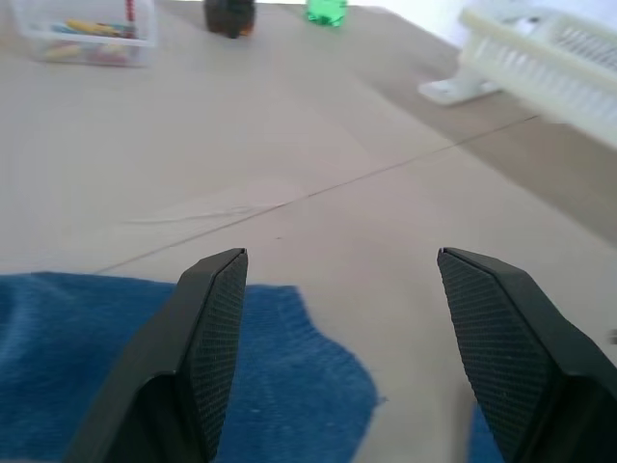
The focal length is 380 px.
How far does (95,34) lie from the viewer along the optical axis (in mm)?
332

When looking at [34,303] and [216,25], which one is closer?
[34,303]

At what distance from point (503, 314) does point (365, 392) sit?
10.8 centimetres

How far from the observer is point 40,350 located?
0.454 ft

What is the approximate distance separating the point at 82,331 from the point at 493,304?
0.15 metres

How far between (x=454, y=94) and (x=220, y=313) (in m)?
0.43

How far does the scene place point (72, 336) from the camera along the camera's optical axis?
14.7 centimetres

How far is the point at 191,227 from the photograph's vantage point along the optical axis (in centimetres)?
22.2

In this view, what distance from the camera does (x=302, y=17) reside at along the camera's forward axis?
2.034 feet

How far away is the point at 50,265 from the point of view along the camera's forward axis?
0.580ft

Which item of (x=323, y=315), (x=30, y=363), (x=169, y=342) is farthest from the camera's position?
(x=323, y=315)

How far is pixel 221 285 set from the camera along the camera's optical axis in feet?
0.26

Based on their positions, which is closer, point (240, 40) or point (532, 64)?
point (532, 64)

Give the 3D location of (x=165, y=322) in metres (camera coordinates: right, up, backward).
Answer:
(-0.025, -0.015, -0.065)

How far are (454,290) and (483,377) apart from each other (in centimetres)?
2.3

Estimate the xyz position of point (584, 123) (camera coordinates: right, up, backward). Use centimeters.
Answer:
(21.8, 8.6, -29.6)

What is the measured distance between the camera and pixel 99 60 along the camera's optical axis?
12.70 inches

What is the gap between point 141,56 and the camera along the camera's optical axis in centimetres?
34.2

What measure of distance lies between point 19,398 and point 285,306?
0.11 m

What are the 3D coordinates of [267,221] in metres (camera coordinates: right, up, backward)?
(-0.026, 0.007, -0.241)

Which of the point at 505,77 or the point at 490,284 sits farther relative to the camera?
the point at 505,77

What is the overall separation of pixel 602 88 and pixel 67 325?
367 mm

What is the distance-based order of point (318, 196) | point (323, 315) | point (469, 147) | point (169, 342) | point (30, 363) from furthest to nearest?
point (469, 147)
point (318, 196)
point (323, 315)
point (30, 363)
point (169, 342)
